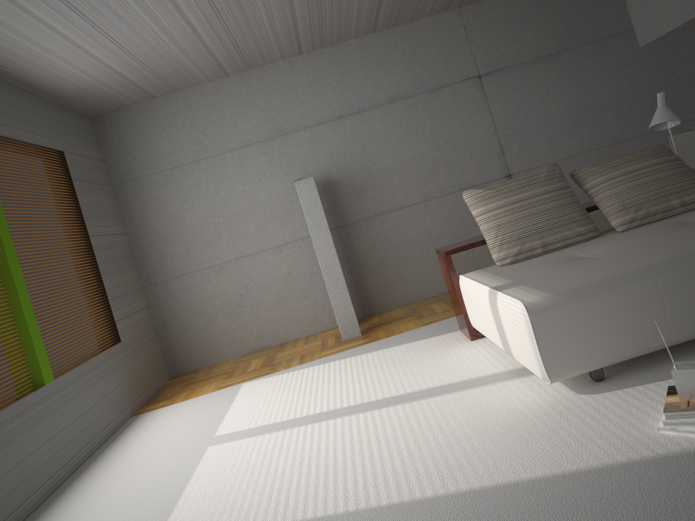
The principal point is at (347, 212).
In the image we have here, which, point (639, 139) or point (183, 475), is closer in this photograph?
point (183, 475)

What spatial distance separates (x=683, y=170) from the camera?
435 centimetres

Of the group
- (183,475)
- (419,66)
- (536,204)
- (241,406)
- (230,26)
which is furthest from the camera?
(419,66)

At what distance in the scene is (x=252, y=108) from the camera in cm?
696

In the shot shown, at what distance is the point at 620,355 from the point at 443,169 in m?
4.19

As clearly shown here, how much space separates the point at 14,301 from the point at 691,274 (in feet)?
14.2

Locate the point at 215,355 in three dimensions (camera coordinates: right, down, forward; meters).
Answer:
(-1.52, 1.65, 6.92)

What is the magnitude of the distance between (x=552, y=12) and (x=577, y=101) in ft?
3.57

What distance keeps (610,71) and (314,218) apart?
3978 millimetres

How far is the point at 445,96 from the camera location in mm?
7013

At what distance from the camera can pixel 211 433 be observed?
4.25 m

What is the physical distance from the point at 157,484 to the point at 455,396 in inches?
72.6

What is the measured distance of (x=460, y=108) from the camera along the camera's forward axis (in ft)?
23.0

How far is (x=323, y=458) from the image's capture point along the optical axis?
10.4ft

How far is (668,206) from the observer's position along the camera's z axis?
4194mm

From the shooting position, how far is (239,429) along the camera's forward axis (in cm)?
414

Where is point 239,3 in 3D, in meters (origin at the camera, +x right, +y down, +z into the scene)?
(-0.90, -1.73, 4.98)

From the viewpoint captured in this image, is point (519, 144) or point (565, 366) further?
point (519, 144)

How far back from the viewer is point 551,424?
9.09 ft

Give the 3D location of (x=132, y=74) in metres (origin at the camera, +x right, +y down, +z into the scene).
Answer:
(-2.12, -1.36, 5.92)

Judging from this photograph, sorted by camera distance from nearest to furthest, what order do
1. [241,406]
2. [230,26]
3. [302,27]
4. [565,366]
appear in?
[565,366], [241,406], [230,26], [302,27]

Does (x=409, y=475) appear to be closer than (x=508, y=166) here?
Yes

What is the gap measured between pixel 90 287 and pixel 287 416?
2.65 meters
